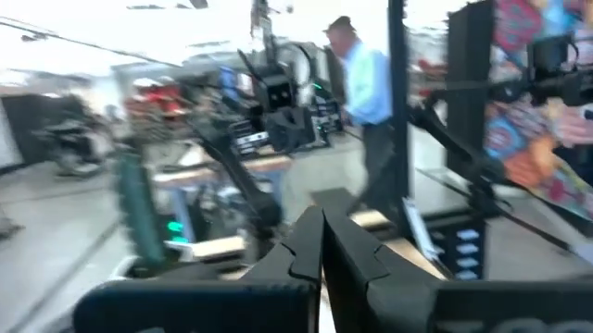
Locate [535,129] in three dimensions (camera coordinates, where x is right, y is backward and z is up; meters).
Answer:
(2.050, -2.577, 0.349)

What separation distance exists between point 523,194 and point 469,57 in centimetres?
149.0

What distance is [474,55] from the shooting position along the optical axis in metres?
2.662

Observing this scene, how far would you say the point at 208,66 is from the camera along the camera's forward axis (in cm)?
399.2

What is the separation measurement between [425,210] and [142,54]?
165.06 inches

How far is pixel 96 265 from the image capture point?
2418 mm

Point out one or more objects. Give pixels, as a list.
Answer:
- light blue shirt (364, 82)

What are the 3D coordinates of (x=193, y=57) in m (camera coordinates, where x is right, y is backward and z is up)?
(-1.395, -3.944, 1.473)

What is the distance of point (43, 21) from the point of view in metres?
3.726

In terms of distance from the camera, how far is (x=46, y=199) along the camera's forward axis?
4149 millimetres

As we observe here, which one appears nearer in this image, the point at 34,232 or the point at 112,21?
the point at 34,232

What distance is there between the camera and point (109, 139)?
165.90 inches

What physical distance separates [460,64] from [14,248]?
4.573 m

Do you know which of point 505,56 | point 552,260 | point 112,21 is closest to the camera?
point 552,260

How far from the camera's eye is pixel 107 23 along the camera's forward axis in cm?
377.4

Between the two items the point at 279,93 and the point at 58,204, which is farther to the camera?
the point at 58,204

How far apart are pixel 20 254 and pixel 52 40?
8.973 ft

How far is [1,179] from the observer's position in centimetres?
431.4
